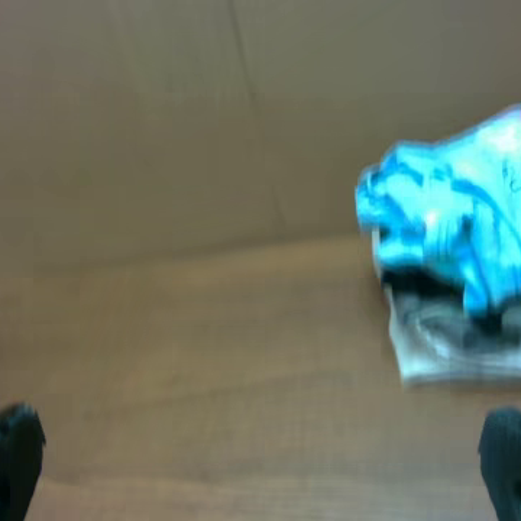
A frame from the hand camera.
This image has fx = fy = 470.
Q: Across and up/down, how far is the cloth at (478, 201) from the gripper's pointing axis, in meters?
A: Right by 0.176 meters, then down by 0.046 meters
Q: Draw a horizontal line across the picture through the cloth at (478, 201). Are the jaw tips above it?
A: No
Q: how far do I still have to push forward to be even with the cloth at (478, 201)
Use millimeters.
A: 298 millimeters
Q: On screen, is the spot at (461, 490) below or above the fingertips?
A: Below
